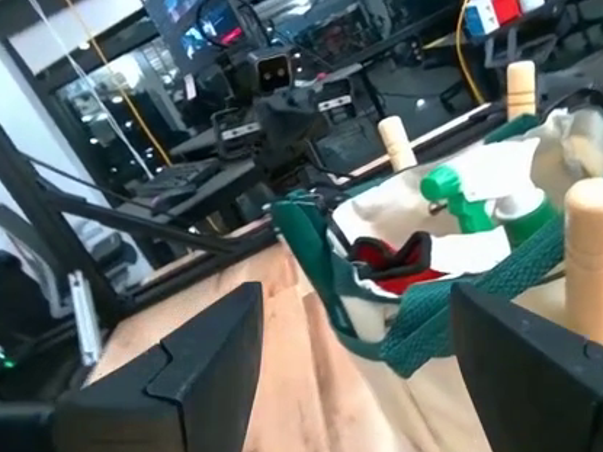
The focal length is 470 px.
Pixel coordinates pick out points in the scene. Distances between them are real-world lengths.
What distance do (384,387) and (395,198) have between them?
0.393 feet

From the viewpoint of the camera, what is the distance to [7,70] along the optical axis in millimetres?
3564

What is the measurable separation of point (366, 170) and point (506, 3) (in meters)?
1.876

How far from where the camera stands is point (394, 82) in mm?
4149

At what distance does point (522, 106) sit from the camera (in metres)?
0.299

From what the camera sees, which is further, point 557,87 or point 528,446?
point 557,87

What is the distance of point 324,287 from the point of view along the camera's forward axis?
0.257 metres

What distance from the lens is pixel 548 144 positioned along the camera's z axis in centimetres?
27.0

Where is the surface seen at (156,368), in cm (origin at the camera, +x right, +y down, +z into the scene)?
(-2.0, 2.0, 6.6)

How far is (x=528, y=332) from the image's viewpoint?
7.6 centimetres

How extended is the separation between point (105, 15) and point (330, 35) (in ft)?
6.045

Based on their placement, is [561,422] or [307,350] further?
[307,350]

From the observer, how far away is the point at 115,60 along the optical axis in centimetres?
366.1

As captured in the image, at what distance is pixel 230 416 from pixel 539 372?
0.050m

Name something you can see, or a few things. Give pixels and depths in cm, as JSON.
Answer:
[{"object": "green spray bottle", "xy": [468, 199], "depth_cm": 22.5}]

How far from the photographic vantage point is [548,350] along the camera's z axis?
0.069m

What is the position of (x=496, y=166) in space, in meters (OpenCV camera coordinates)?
(0.102, -0.031, 0.242)

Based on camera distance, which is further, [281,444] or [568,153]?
[281,444]
